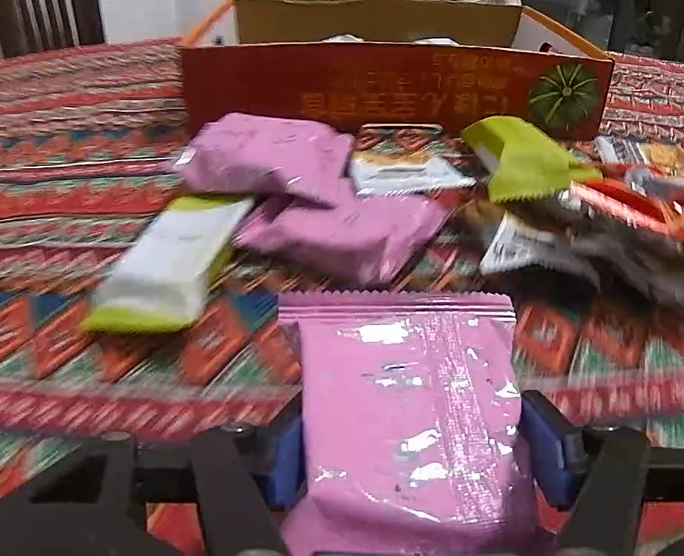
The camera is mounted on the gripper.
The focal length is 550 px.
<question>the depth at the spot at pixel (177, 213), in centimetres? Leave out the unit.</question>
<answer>26.8</answer>
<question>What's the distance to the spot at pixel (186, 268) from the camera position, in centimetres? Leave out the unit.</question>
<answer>23.4</answer>
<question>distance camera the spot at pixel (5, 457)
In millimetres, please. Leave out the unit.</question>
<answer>175</answer>
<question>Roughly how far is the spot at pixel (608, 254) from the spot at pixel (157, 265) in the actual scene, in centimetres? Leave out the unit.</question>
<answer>20.4</answer>
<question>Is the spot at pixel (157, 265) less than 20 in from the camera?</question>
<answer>yep</answer>
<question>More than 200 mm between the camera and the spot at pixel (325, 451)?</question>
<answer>nope</answer>
